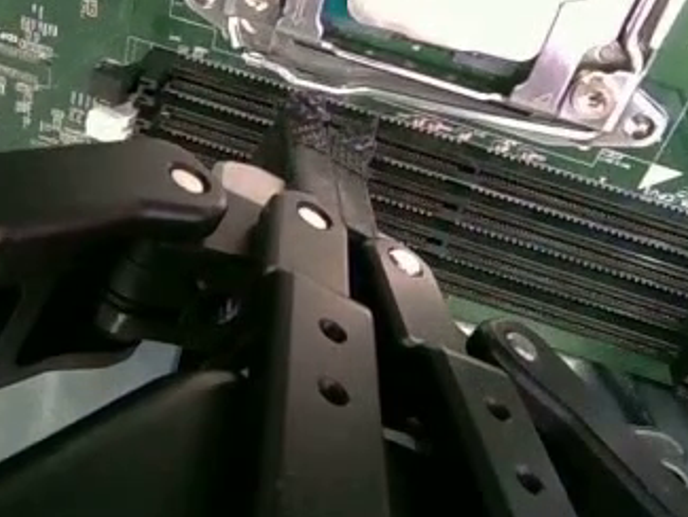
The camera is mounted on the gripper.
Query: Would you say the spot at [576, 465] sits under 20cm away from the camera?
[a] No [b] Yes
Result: b
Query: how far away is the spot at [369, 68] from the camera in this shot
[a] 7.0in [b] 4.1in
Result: a
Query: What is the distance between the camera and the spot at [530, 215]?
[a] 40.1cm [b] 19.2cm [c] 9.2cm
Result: b
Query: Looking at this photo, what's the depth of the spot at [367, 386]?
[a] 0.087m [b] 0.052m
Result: a
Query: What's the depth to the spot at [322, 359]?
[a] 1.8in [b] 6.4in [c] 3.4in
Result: c
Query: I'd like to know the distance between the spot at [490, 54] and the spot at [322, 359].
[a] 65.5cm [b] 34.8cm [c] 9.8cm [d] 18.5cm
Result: c
